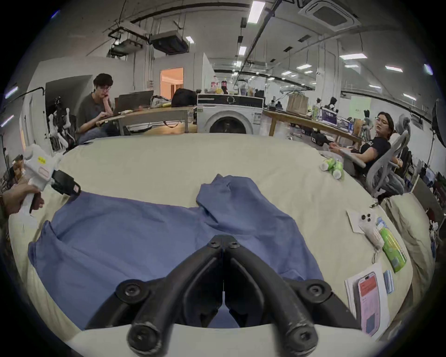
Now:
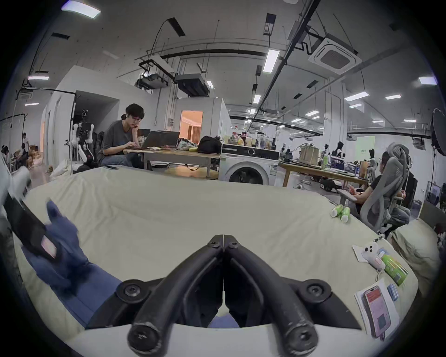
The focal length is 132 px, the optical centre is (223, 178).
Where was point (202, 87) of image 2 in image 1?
[181, 43]
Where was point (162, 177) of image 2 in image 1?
[135, 141]
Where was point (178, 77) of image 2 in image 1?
[153, 38]
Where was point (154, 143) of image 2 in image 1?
[125, 107]
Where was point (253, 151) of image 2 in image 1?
[233, 99]
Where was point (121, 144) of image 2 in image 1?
[94, 117]
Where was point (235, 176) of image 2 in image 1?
[217, 127]
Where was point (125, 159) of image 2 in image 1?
[100, 131]
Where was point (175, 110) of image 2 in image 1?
[153, 71]
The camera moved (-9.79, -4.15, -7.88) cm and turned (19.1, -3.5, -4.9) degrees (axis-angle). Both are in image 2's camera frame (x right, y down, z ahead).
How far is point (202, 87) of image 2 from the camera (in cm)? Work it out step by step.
Match in image 1: (181, 43)
Lens distortion: too large to triangulate
Depth by eye ≈ 473.1 cm
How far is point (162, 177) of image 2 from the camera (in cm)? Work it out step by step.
Match in image 1: (135, 141)
Lens distortion: too large to triangulate
Depth by eye ≈ 88.6 cm
